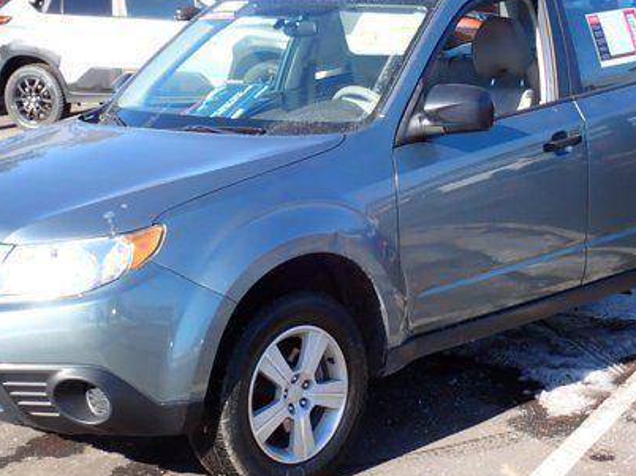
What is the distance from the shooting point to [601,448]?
5.19 metres

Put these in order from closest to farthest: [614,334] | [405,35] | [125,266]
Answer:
[125,266]
[405,35]
[614,334]

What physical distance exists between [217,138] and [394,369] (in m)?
1.04

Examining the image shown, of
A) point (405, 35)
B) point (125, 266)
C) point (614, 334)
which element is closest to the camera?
point (125, 266)

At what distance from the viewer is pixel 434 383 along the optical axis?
236 inches

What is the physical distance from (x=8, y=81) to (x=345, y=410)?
10.8m

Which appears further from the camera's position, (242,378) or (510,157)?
(510,157)

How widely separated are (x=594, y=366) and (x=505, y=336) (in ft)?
1.81

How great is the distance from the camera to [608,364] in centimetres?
621

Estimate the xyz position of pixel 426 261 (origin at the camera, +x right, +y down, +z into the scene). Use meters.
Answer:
(0.38, 0.08, 5.07)

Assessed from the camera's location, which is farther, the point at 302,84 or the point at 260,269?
the point at 302,84

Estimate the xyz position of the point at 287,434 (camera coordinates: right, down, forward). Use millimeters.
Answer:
(-104, 661, 4846)

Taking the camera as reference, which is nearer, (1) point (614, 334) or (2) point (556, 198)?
(2) point (556, 198)

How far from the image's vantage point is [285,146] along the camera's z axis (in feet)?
16.2

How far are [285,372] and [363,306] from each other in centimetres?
45

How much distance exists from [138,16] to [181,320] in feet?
34.9

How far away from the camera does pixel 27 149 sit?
5324mm

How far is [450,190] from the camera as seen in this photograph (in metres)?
5.14

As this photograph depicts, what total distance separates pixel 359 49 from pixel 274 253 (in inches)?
47.5

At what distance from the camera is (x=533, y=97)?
569 cm

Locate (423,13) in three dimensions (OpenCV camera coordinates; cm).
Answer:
(40, -85, 537)

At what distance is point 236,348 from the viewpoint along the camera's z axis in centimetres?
452

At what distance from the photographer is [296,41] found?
5.65 metres
